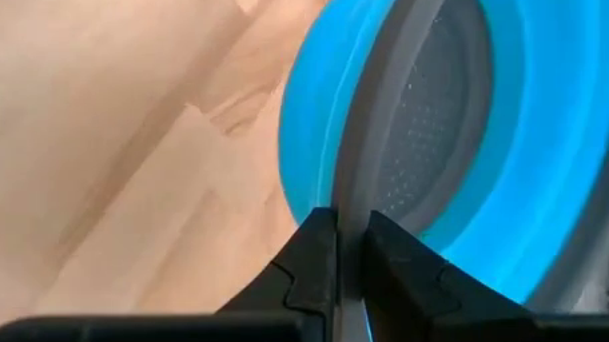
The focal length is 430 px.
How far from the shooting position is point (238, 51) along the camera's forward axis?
302 millimetres

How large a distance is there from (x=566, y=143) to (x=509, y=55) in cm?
5.3

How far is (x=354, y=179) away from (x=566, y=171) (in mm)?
170

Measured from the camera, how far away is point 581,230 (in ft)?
0.699

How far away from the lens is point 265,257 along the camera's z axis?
0.331 m

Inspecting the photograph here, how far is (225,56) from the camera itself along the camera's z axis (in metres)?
0.294

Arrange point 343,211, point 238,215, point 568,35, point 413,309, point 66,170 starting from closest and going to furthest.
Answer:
1. point 413,309
2. point 343,211
3. point 568,35
4. point 66,170
5. point 238,215

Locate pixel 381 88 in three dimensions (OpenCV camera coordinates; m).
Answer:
(0.017, -0.018, 0.095)

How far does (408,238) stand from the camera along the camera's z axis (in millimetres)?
86

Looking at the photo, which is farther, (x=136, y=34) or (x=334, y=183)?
(x=136, y=34)

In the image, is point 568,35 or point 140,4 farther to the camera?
point 140,4

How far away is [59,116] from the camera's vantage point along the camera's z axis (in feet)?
0.720

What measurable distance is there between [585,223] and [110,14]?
0.272m

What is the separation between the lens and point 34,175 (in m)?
0.212

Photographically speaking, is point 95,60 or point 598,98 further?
point 95,60

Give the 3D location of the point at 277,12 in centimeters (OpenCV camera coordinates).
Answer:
(-2.1, -12.1, 32.8)

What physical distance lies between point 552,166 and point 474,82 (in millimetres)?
58

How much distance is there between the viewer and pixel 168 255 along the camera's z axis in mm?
270

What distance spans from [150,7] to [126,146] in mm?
84

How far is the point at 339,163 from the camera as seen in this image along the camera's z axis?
0.328 feet

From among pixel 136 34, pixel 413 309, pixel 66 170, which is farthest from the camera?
pixel 136 34

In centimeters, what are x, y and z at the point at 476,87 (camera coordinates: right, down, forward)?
(8.8, -4.3, 22.0)

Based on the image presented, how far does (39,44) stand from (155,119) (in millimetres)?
71
